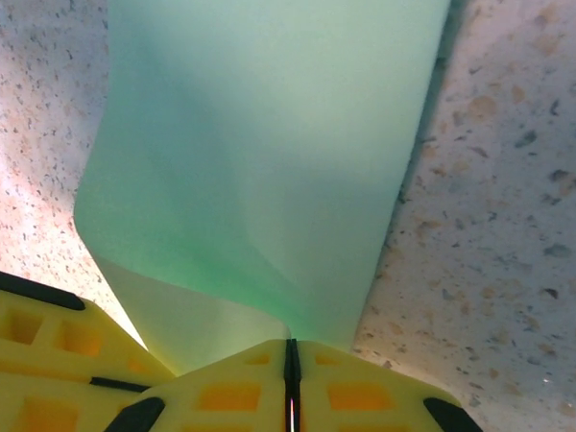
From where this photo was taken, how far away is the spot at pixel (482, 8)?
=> 0.062 metres.
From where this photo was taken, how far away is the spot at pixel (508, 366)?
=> 0.076 metres.
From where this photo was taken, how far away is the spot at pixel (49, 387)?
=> 0.070 metres.
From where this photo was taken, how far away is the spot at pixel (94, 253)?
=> 0.148 metres.
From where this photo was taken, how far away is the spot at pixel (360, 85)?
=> 0.076 metres.
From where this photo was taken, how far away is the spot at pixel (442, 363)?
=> 0.084 metres.
